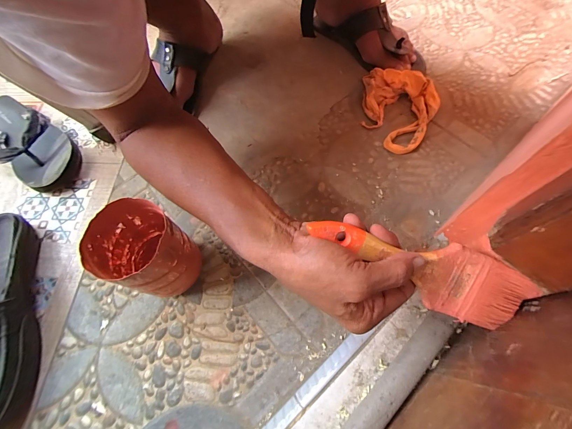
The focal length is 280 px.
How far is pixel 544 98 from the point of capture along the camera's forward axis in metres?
0.490

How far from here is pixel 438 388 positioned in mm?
259

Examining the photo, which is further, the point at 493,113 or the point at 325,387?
the point at 493,113

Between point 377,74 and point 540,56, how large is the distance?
34.2cm

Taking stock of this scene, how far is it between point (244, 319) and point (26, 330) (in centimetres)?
26.8

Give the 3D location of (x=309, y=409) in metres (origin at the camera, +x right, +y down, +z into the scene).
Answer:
(0.025, 0.209, 0.297)

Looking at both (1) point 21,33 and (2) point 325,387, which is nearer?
(1) point 21,33

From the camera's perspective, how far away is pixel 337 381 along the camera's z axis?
12.08 inches

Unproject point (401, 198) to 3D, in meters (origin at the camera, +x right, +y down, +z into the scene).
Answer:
(0.177, -0.024, 0.425)

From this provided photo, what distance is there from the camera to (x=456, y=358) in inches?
11.08

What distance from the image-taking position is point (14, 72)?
23.0 cm

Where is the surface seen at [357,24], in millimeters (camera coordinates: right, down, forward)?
(135, -362, 526)

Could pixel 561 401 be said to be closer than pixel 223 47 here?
Yes

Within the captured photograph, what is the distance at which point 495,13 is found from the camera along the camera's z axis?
0.592 m

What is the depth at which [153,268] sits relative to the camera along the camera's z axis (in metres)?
0.267

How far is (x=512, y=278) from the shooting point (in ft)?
0.795

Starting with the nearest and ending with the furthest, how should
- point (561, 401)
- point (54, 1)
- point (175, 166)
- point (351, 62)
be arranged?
point (561, 401) < point (54, 1) < point (175, 166) < point (351, 62)

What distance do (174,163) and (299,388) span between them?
0.285 metres

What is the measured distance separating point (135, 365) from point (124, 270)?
0.118 metres

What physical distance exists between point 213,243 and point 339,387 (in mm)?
243

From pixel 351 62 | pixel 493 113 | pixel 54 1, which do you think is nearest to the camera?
pixel 54 1

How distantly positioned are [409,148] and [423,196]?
8.4 cm

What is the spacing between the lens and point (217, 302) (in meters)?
0.368
